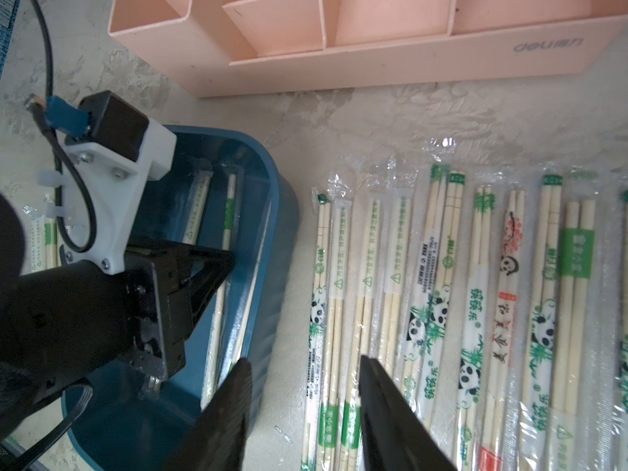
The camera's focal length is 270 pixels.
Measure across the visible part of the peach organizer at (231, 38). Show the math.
True span ≈ 32.4 cm
Opposite edges: (117, 40), (611, 40)
Apparent span = 611 - 117 = 494 px
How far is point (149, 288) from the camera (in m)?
0.16
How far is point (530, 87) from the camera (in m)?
0.19
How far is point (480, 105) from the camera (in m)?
0.20
